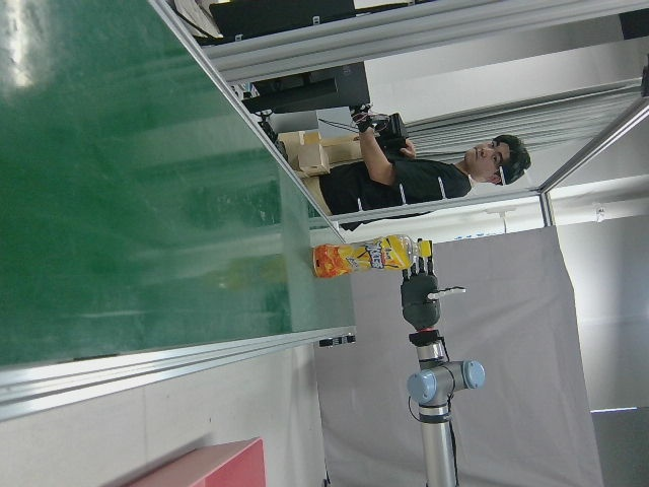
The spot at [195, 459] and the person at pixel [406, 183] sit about 1390 mm from each other.
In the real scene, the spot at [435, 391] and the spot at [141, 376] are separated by 1041 mm, point to point.
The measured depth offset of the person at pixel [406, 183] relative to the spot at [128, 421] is 1260 mm.
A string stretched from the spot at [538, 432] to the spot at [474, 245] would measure 666 mm.
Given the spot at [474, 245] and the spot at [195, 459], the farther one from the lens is the spot at [474, 245].
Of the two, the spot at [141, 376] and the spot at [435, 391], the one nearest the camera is the spot at [141, 376].
